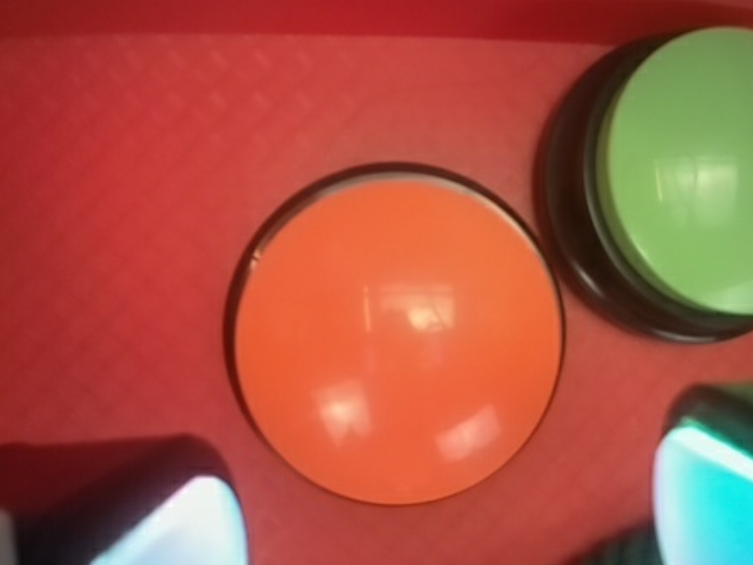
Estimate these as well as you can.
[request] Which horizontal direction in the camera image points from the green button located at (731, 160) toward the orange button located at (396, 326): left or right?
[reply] left
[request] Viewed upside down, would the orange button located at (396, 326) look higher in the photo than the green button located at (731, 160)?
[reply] yes
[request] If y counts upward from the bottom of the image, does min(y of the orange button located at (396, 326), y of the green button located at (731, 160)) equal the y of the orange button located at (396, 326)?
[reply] yes
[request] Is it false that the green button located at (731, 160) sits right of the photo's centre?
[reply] no
